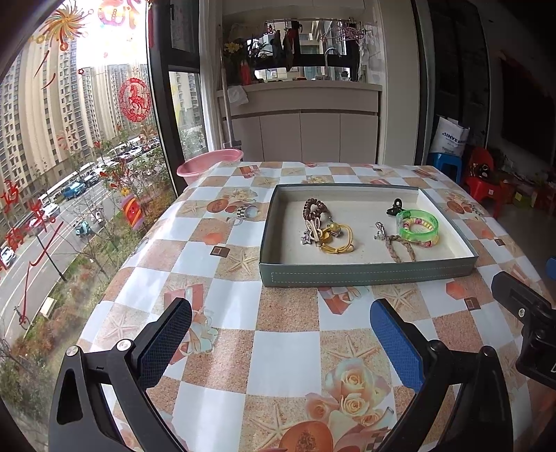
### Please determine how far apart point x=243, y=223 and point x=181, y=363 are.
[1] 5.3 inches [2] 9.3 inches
2

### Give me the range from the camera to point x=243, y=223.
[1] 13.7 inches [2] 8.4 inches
1

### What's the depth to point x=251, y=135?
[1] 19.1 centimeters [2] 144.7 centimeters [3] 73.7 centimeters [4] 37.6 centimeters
2

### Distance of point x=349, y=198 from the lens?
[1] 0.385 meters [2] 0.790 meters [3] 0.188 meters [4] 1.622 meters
1

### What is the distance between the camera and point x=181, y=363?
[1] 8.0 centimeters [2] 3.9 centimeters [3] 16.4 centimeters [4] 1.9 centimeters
3

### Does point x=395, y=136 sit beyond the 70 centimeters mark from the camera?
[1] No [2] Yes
2

